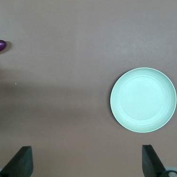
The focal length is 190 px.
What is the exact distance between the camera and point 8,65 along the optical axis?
66.7 cm

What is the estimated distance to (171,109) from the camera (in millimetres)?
621

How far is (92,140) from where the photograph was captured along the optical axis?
0.68 metres

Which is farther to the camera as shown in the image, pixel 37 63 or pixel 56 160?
pixel 56 160

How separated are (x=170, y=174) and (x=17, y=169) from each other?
3.78 inches

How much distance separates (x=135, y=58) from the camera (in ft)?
2.06

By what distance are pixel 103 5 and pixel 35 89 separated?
1.229ft

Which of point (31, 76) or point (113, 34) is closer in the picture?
point (113, 34)

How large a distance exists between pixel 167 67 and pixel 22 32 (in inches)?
20.20

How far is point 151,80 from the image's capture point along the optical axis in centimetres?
62.6

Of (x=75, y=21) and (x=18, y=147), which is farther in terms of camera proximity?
(x=18, y=147)

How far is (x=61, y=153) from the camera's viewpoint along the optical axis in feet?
2.28

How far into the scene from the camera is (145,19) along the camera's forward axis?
0.61m

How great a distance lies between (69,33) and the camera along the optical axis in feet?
2.08

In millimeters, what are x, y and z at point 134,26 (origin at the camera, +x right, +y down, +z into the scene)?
(155, -209, 613)

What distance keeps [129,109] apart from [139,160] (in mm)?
197

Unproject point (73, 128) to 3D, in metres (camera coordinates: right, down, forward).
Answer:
(-0.053, 0.142, 0.679)
